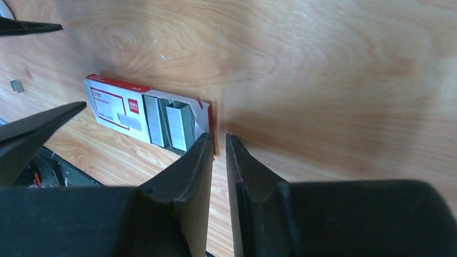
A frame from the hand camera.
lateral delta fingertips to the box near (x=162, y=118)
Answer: Left 3.2 cm
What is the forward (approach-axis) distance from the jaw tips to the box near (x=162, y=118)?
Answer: 2.1 cm
